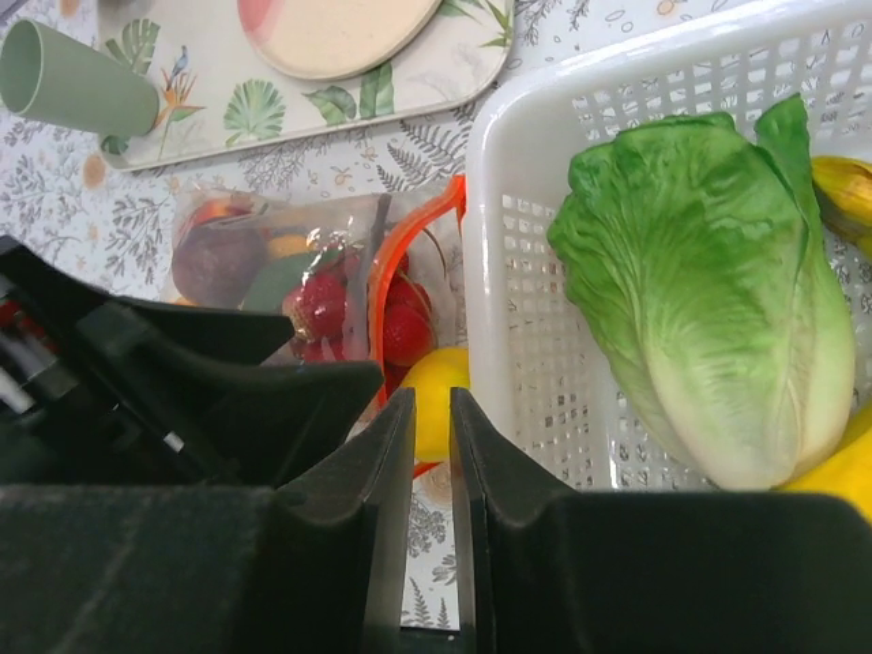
### With only the camera's flash lighting them and equally reflective surfaces, which should I tell someone will look brighter, the green leaf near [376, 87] or the lettuce?
the lettuce

### Scanning the image column by column from left to right, which do you reach first, the yellow lemon-like fruit near [443, 371] or the lettuce?
the yellow lemon-like fruit

### If the box drawn around the green leaf is expanded until it covers the lettuce too, which vertical edge of the box stays where it was, the left or right one?
left

### In a depth map where nearer surfaces are rendered brighter, which of the lettuce or the green leaf would appear brighter?
the lettuce

